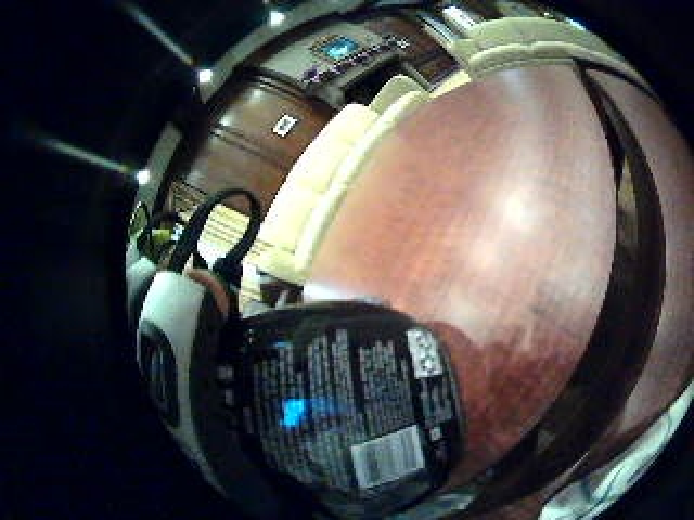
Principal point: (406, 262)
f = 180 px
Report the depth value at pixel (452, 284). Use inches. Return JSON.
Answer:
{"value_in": 4.7}
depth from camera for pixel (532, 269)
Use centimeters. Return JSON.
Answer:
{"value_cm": 8.2}
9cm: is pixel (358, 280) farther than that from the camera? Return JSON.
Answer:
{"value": true}
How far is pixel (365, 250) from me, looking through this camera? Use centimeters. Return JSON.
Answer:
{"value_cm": 24.9}
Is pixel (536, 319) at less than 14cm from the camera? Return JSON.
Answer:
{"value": true}
